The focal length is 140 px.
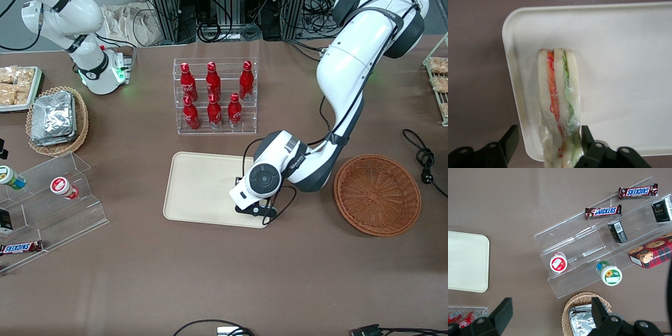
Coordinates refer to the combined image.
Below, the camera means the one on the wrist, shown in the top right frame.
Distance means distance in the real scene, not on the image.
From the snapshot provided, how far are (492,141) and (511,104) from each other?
9.5 centimetres

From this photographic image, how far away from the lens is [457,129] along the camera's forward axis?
244 mm

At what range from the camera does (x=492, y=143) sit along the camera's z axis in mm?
110

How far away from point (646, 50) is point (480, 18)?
0.230 meters

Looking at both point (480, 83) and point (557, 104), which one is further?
point (480, 83)

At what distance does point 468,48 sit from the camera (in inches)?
7.38

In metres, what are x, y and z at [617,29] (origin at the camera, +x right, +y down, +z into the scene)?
(0.076, -0.076, 0.182)

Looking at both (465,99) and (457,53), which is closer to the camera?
(457,53)

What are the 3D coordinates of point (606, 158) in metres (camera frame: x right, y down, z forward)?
(0.034, 0.054, 0.101)

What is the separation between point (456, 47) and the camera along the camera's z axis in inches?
7.33

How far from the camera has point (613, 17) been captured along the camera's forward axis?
176mm

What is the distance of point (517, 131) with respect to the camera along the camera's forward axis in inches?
5.83

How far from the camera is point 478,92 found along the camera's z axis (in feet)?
0.705

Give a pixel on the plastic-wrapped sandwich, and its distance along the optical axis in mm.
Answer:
(559, 105), 150 mm

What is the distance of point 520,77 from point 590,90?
110 millimetres

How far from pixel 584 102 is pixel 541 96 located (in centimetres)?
9.9

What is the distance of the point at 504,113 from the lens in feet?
0.766

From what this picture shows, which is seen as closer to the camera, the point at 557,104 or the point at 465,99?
the point at 557,104
